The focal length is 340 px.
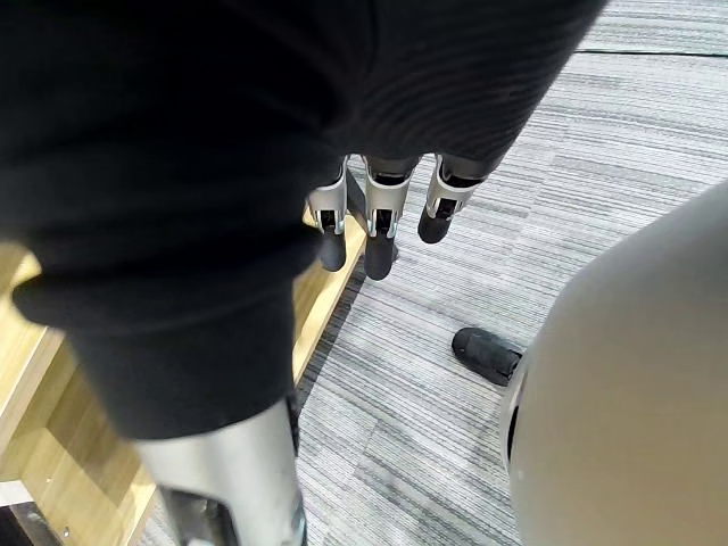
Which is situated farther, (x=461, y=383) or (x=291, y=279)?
(x=461, y=383)

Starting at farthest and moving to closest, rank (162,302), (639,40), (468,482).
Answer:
1. (639,40)
2. (468,482)
3. (162,302)

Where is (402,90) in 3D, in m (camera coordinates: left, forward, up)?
(-0.009, 0.063, 0.037)

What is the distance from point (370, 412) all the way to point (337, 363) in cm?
10.4

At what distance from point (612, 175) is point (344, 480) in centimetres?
65.1

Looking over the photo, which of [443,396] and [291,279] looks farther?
[443,396]

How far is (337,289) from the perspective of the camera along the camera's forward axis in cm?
55.8

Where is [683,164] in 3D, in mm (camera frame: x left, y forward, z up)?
(-495, 504, 187)

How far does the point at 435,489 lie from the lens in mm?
511

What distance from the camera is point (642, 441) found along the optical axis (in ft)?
0.367

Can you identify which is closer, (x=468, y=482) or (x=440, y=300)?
(x=468, y=482)

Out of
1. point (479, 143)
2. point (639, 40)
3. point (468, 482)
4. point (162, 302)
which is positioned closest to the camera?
point (162, 302)

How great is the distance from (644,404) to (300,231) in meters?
0.128

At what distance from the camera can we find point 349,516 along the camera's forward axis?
21.41 inches

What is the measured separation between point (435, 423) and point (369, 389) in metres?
0.120

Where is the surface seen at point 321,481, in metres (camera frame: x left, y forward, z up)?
(0.054, 0.576, -0.324)

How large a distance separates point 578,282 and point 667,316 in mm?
46

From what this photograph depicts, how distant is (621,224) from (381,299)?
38.9cm

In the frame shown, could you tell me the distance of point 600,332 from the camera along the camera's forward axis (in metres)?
0.133

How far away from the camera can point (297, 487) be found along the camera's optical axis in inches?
2.95

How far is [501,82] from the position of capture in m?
0.062

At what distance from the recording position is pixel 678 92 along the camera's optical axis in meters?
0.532

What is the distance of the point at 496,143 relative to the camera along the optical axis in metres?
0.081
